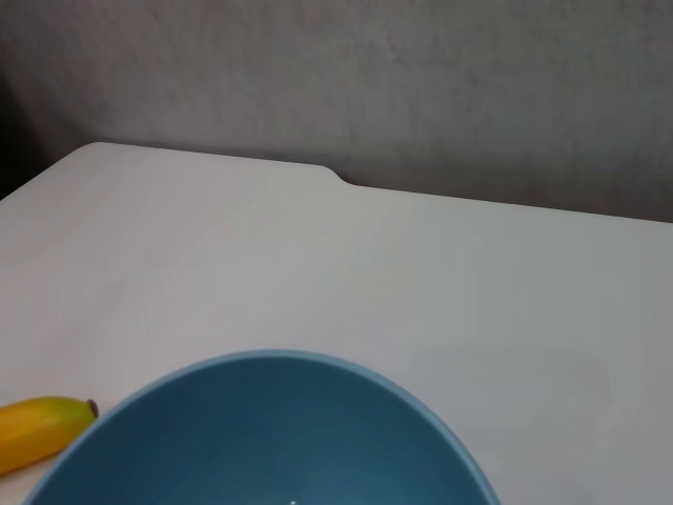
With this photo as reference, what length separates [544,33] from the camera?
39.5cm

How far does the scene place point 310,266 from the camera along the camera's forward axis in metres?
0.45

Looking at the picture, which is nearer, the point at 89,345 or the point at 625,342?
the point at 625,342

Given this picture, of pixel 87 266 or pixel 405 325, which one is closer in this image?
pixel 405 325

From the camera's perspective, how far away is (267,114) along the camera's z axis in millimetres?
571

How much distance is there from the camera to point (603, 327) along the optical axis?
0.33 meters

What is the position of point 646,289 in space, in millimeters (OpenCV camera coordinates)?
(163, 19, 347)

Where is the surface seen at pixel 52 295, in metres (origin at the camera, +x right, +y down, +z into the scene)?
(-0.234, 0.033, 0.517)

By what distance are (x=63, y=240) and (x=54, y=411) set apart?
0.879 ft

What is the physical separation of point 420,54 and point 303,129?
0.474ft

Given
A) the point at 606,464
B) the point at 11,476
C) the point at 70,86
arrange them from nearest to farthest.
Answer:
1. the point at 606,464
2. the point at 11,476
3. the point at 70,86

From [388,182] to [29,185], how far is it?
1.414 ft

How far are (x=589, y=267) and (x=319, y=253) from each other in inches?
7.17

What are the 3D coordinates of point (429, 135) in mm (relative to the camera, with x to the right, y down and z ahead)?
(66, -91, 489)

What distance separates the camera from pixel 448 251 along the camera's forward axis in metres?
0.42

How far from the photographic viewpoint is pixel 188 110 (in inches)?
24.86

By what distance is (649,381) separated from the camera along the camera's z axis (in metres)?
0.30

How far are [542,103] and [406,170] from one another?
0.13 metres

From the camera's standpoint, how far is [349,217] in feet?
1.59

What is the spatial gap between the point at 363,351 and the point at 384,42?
22.8 cm

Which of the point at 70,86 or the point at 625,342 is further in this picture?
the point at 70,86

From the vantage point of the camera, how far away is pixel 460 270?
0.40 metres

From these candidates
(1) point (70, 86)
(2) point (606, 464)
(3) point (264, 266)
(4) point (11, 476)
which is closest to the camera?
(2) point (606, 464)
